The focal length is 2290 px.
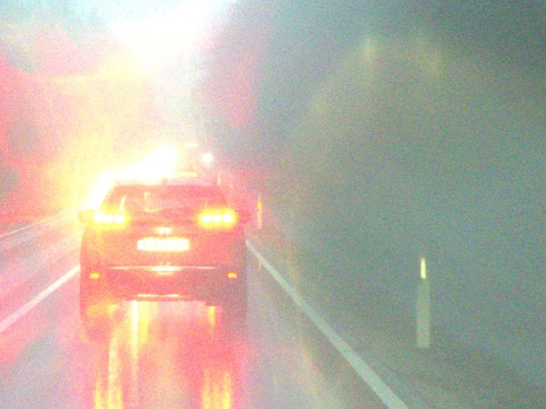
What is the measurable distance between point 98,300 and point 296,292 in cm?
197

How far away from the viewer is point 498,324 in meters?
21.1

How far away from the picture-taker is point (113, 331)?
22687mm

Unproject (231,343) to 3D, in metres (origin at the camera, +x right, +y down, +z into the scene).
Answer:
(-0.41, 1.37, 22.78)

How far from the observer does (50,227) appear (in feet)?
74.7

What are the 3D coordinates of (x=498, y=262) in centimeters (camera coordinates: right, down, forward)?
(207, 53, 2108)

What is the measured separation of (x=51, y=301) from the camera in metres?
22.7

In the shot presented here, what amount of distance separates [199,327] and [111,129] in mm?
2141

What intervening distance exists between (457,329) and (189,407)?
3081mm

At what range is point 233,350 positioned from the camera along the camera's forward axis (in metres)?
22.8

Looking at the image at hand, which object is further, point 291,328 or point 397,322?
point 291,328

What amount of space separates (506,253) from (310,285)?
7.93 ft

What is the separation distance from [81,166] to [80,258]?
0.91 meters

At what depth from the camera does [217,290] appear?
22729 mm

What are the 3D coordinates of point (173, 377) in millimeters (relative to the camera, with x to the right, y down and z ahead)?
(-983, 1702, 22686)

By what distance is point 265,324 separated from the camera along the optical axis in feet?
74.8

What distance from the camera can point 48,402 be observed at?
22637mm

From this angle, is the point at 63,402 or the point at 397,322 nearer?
the point at 397,322

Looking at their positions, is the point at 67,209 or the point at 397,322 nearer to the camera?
the point at 397,322

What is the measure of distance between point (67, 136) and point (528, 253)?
4.88 m

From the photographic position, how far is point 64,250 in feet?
74.5
